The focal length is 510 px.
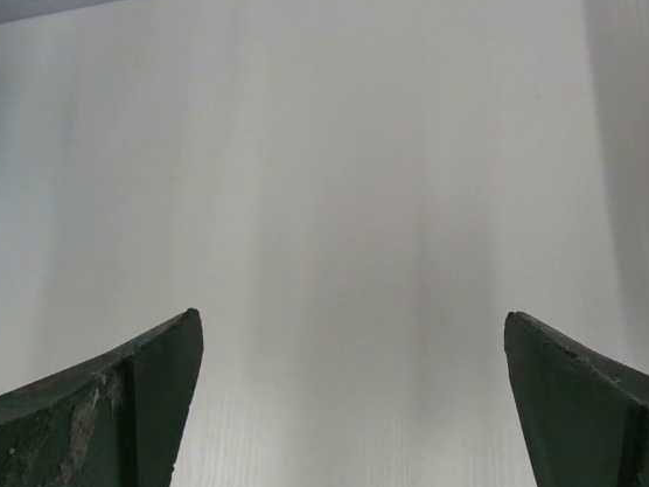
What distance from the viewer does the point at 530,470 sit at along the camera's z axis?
0.272 metres

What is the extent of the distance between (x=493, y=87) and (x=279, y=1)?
0.645ft

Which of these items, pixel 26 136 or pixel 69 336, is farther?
pixel 26 136

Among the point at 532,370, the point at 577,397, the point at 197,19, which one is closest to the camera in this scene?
the point at 577,397

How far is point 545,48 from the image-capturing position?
33.7cm

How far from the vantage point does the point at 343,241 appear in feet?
1.141

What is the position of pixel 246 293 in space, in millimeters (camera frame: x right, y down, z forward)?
(-54, 36, 361)

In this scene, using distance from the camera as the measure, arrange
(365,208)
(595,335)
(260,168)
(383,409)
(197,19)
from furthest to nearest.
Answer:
(197,19), (260,168), (365,208), (383,409), (595,335)

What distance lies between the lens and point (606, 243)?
0.291 m

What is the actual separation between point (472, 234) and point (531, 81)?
115 millimetres

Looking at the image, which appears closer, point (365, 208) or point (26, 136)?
point (365, 208)

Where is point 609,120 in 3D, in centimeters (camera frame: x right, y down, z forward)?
(18.3, -7.9, 31.0)

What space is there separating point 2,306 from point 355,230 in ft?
0.999

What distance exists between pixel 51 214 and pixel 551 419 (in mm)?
440

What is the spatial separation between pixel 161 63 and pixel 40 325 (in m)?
0.238

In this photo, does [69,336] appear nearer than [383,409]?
No

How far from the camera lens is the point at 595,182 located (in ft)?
0.992

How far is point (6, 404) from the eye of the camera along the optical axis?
0.087 m

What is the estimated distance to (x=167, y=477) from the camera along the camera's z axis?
0.125 metres

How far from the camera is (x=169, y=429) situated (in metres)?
0.125

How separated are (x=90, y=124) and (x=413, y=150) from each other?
288 millimetres

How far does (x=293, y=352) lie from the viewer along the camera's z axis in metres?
0.338

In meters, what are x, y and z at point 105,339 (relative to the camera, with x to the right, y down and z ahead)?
(-0.163, 0.072, 0.391)
